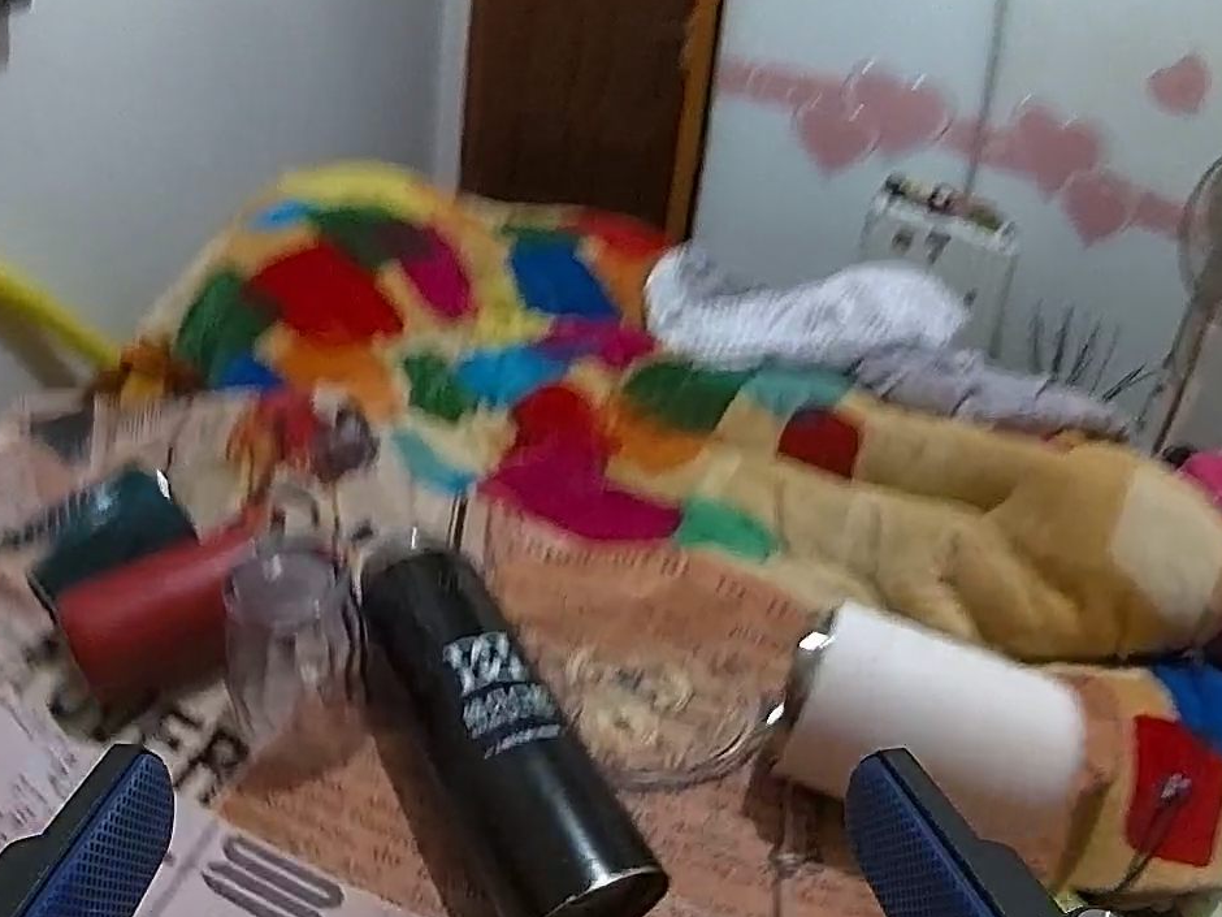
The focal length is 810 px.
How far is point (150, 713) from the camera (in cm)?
37.1
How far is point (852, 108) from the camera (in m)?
1.718
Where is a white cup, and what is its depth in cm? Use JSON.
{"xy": [931, 714], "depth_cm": 28.9}
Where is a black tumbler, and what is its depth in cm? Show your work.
Position in the image: (508, 747)
Edge pixels: (435, 773), (563, 710)
Apparent span = sqrt((563 - 435)**2 + (773 - 710)**2) = 143 px
True span ~ 5.6 cm
Distance = focal length * true span / apparent span = 810 * 5.6 / 143 = 31.7 cm
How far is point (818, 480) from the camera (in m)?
0.698
